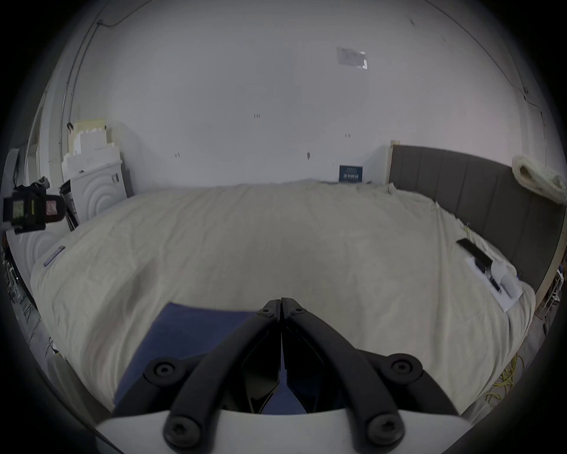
**depth of pixel 372,154
(Unit: cm) Roughly is fine.**
103

**the camera and pixel 358,142 less than 200 cm apart? (Y/N)**
Y

**Who's closer to the camera, pixel 271,248 or pixel 200,291?**
pixel 200,291

**Find the depth of pixel 305,147. (Unit: cm) Roughly is fine.**
104

**Give me the range from the camera to pixel 338,181. (Unit: cm) Roughly is fine.**
113

**Report the depth value at pixel 419,183. (Unit: cm) Roughly is fine.**
67

